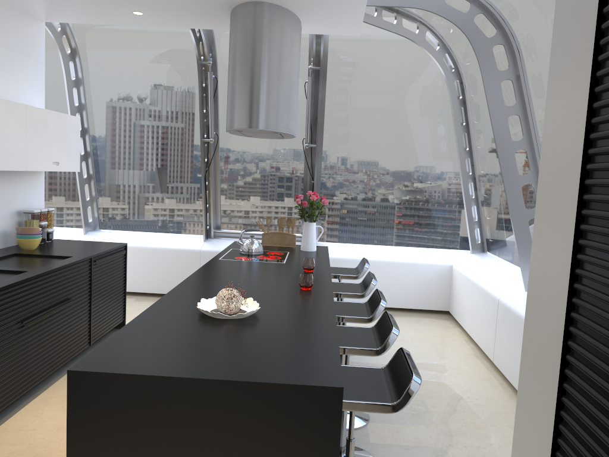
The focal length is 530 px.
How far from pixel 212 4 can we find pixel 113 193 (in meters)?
3.40

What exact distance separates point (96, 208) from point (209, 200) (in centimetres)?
150

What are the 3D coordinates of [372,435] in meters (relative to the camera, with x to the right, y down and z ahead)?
(0.43, 1.30, 3.32)

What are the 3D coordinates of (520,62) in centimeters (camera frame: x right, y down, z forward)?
(177, -136, 431)

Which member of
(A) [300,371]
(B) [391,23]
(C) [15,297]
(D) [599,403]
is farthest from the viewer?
(B) [391,23]

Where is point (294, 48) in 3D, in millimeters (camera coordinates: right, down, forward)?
(-85, -1474, 4321)

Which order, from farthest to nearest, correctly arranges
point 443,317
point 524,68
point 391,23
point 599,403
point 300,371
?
point 443,317 > point 391,23 > point 524,68 > point 300,371 > point 599,403

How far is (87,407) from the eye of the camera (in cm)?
193

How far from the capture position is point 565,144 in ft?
3.94

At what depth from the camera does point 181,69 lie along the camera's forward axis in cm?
615

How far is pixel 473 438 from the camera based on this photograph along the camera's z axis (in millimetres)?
3353

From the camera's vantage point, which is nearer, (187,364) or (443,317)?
(187,364)

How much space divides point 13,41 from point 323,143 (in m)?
3.36

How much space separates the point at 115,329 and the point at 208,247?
1654 millimetres

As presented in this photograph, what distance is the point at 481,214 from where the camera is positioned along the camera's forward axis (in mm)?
6572

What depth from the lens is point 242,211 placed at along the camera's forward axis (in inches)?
267

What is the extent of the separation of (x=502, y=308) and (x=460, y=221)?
2.39 m

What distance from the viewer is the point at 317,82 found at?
6120 mm

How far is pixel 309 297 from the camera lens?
3263 millimetres

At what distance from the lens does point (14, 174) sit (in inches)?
180

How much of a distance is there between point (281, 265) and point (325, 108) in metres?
2.63
